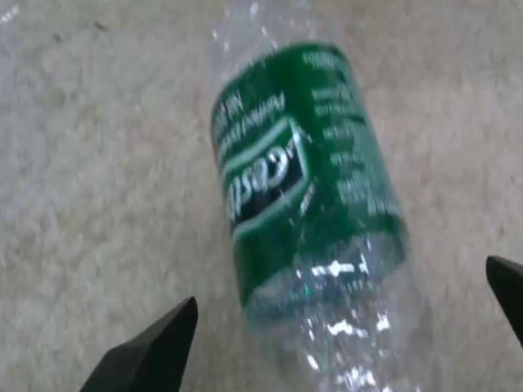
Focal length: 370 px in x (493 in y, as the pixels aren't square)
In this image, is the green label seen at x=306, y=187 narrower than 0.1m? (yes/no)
yes
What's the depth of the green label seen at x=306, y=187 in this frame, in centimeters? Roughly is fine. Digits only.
10
